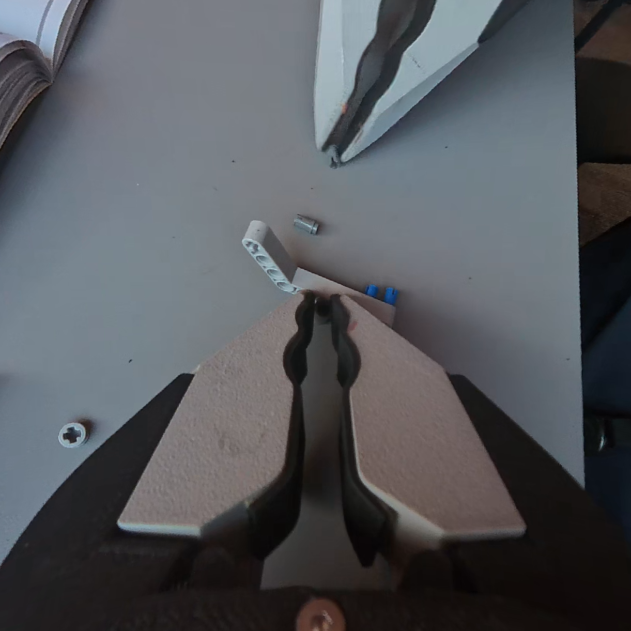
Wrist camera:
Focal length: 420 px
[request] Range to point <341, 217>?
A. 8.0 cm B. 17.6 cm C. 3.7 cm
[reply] B
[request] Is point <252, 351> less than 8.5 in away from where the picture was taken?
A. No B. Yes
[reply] B
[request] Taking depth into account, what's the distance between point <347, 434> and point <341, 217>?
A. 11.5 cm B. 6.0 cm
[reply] A
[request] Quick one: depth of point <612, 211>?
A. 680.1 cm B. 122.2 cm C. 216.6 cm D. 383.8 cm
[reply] B
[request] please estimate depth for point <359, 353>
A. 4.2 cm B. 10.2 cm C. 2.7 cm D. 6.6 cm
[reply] B
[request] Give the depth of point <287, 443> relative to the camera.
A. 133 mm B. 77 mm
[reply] B
